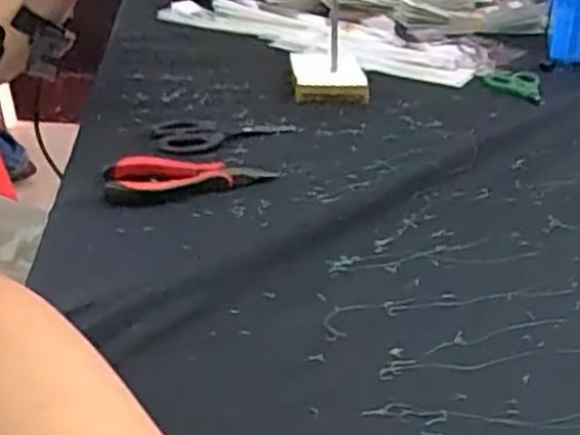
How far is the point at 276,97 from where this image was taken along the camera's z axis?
752 mm

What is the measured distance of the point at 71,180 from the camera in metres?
0.56

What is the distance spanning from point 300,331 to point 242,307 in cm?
3.9

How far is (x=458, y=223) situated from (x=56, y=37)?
19.72 inches

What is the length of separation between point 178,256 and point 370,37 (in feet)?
1.71

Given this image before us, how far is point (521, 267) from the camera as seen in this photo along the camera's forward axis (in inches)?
18.24

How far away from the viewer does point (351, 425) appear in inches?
13.57

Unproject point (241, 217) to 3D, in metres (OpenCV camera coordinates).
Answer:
(-0.031, 0.001, 0.517)

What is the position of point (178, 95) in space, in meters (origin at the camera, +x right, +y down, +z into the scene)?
(-0.101, -0.112, 0.728)

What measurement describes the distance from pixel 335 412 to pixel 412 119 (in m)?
0.39

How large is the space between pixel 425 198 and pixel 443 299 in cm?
11.5

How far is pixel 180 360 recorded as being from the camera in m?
0.39

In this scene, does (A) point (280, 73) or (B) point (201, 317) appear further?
(A) point (280, 73)

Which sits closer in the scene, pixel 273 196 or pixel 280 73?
pixel 273 196

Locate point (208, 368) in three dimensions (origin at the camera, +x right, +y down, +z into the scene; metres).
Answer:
(-0.041, 0.077, 0.384)

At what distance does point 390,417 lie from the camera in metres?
0.35

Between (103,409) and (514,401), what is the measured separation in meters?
0.20

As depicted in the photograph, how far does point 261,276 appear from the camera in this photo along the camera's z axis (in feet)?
1.47

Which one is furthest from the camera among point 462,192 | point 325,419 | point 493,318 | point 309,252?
point 462,192

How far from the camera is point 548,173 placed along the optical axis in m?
0.58

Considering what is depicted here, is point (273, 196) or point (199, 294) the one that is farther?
point (273, 196)

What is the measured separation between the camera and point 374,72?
2.677ft

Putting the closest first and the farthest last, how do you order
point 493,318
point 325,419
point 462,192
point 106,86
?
point 325,419 < point 493,318 < point 462,192 < point 106,86
